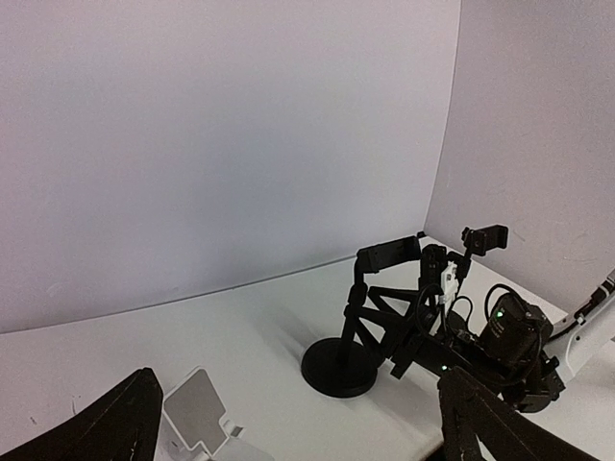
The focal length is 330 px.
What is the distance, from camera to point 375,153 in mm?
744

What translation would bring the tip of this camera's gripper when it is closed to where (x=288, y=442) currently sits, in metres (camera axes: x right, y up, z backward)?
(-0.011, -0.206, -0.239)

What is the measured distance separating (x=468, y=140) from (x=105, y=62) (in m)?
0.89

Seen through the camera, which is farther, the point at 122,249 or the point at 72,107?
the point at 122,249

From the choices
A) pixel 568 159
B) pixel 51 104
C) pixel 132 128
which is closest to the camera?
pixel 51 104

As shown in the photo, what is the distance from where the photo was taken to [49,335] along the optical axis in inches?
16.25

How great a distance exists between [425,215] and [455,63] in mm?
478

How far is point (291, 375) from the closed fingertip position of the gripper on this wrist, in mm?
379

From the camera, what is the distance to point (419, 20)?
0.67m

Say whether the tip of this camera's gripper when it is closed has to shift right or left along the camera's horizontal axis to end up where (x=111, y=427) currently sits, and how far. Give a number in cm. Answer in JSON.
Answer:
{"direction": "left", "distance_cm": 4.7}

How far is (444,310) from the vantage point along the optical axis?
0.31 meters

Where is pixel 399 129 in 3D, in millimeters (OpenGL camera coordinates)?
(249, 238, -762)

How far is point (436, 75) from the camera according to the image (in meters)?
0.78

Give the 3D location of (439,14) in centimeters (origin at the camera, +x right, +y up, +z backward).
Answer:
(37.8, 56.4, -69.6)

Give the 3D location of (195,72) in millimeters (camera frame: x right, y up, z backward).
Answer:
(-160, 238, -455)

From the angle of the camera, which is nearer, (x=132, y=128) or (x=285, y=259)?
(x=132, y=128)

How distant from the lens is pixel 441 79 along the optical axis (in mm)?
792

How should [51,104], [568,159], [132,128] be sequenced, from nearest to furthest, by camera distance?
[51,104] → [132,128] → [568,159]

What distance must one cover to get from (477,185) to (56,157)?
0.96 m

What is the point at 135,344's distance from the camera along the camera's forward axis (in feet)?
1.46

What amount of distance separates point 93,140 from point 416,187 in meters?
0.80

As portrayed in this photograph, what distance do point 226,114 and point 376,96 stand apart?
1.157ft

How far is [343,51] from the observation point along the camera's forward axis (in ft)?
1.93

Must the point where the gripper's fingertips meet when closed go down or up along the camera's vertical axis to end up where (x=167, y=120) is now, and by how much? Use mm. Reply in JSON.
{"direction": "up", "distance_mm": 215}

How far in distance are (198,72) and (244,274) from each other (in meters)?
0.40

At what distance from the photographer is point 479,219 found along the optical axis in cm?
83.5

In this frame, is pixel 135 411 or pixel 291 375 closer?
pixel 135 411
